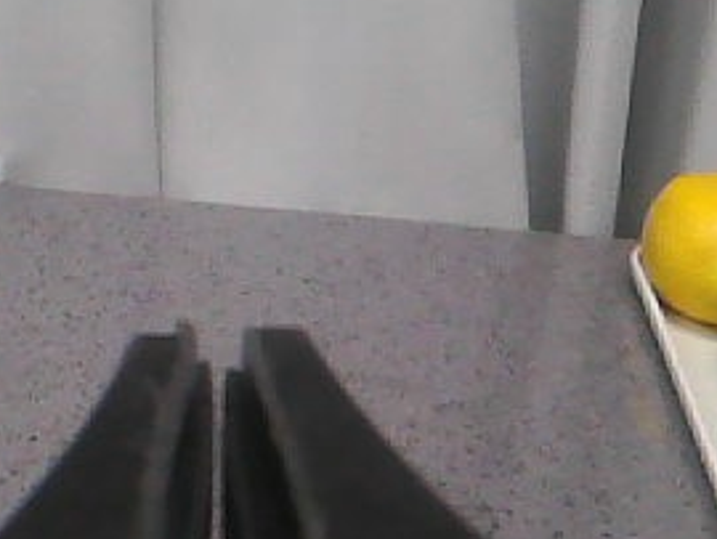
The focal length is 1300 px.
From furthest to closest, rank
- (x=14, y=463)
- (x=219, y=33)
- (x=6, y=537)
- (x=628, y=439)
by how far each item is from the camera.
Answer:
(x=219, y=33) → (x=628, y=439) → (x=14, y=463) → (x=6, y=537)

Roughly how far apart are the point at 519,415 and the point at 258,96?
22.8 cm

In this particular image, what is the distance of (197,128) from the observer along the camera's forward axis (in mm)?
665

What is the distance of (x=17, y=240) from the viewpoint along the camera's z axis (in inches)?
24.02

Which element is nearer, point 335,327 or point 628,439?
point 628,439

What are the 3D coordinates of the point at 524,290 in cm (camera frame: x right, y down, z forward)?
(7.5, 0.9, 61.6)

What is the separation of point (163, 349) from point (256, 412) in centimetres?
1.3

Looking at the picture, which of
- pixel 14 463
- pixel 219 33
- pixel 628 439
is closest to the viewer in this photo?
pixel 14 463

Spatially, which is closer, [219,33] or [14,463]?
[14,463]

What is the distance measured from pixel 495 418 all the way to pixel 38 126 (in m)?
0.29

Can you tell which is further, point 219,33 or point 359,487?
point 219,33

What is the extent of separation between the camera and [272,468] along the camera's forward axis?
0.10 meters

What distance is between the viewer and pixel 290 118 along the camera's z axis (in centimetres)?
66.1

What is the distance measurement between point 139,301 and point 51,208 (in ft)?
0.36

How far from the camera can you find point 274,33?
0.64m

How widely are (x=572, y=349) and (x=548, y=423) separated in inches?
2.56

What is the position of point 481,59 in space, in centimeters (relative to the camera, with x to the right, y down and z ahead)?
(6.1, -10.3, 64.5)

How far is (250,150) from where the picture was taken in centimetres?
66.9

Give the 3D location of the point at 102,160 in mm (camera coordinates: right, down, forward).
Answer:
(-133, -56, 665)

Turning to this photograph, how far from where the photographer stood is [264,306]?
57.4cm

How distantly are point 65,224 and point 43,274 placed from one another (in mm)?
57

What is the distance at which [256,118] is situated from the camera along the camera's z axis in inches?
26.05

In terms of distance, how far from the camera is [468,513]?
453 mm
